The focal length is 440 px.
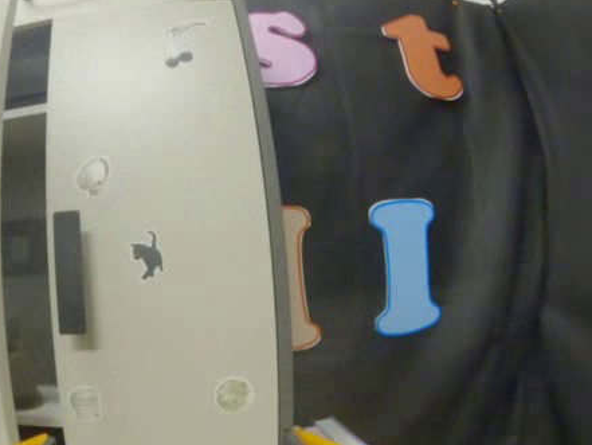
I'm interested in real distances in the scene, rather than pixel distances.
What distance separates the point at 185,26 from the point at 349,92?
1.692 feet

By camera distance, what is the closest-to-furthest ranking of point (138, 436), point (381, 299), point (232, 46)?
point (138, 436)
point (232, 46)
point (381, 299)

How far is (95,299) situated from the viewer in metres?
0.428

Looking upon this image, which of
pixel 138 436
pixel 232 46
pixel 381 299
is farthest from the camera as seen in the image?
pixel 381 299

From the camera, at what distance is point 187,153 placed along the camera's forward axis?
0.477 meters

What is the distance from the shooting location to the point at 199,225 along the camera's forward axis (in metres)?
0.467

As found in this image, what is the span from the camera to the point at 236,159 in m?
0.490

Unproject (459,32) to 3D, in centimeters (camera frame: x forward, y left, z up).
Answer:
(107.3, -51.1, 60.6)

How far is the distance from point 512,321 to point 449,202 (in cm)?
36.6

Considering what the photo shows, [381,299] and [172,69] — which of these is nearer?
[172,69]

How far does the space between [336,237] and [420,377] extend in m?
0.415

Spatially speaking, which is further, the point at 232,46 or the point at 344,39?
the point at 344,39

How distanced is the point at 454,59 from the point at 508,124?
0.234 m

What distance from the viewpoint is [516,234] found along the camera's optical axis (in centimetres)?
97.5

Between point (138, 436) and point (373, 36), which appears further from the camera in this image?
point (373, 36)

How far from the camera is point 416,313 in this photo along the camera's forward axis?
0.924m

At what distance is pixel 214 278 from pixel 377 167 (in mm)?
594

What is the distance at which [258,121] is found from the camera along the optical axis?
0.507 meters

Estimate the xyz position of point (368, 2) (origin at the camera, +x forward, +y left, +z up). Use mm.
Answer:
(1043, -247, 677)

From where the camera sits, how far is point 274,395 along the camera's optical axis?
452 millimetres

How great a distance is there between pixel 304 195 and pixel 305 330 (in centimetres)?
31.3

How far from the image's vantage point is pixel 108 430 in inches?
15.98

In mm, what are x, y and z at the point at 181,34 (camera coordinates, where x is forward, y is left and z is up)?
(516, 133, 290)
